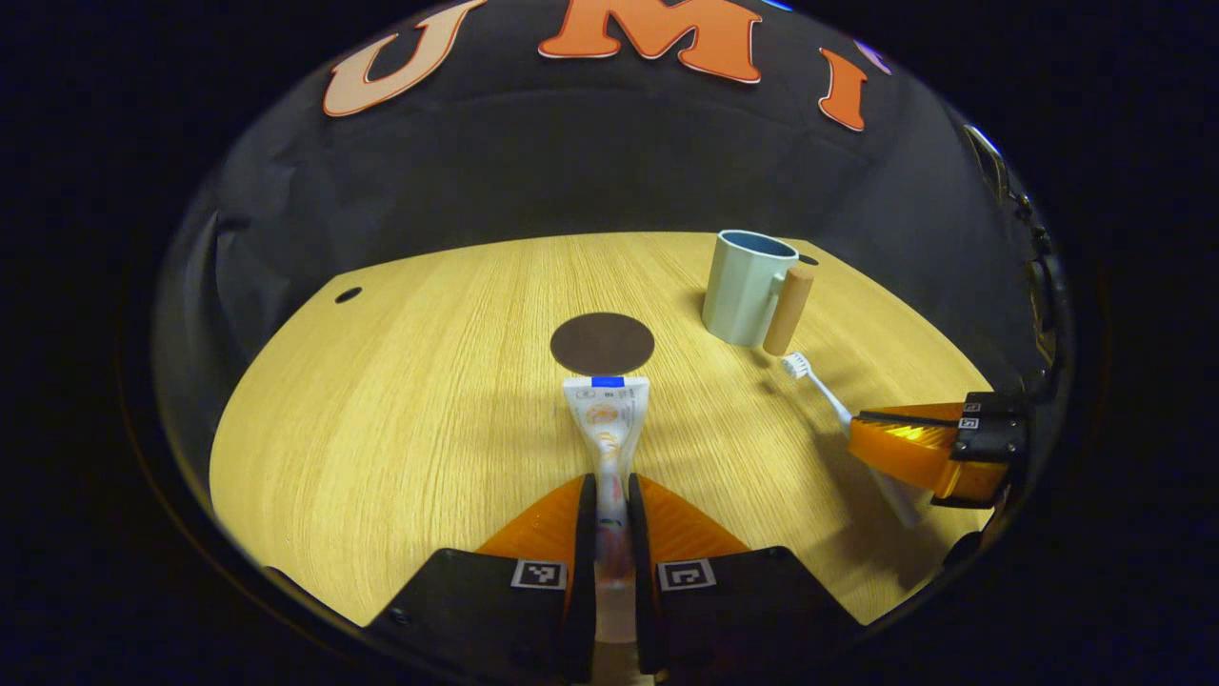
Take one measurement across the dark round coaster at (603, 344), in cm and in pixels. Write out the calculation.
True size ≈ 9.3 cm
Edge pixels: (550, 344), (653, 344)
Size in the image = 653 − 550 = 103 px
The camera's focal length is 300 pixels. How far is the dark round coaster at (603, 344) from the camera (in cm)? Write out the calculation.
Distance = focal length × true size ÷ size in the image = 300 × 9.3 ÷ 103 = 27.1 cm
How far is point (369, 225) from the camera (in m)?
0.370
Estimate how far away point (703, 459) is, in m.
0.182
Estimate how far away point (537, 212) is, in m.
0.460
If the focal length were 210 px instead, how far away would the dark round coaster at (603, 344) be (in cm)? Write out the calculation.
Distance = focal length × true size ÷ size in the image = 210 × 9.3 ÷ 103 = 19.0 cm
